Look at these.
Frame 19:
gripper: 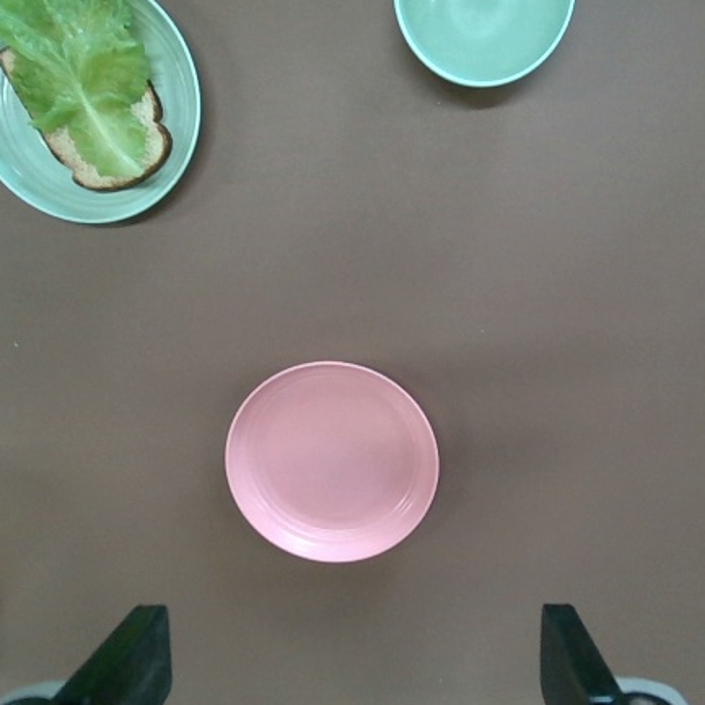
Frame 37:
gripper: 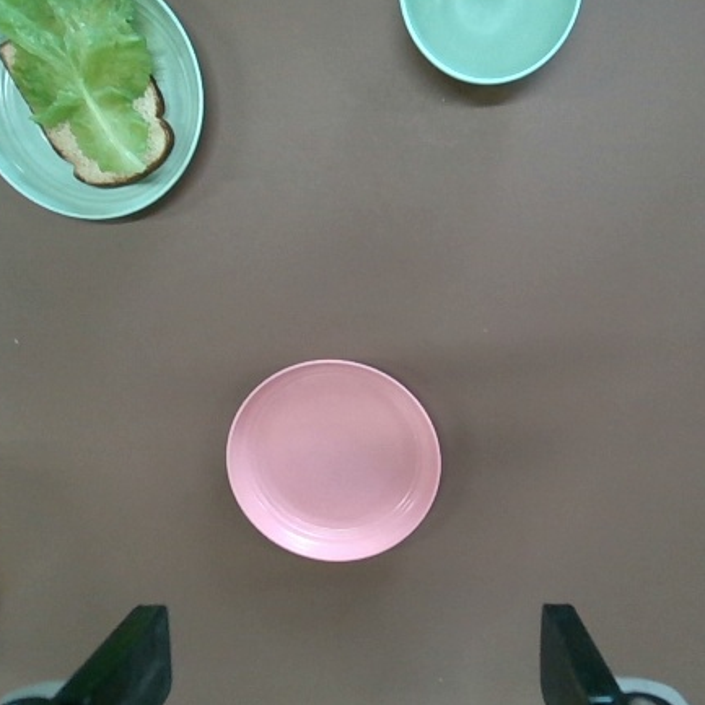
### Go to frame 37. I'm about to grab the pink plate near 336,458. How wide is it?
198 mm

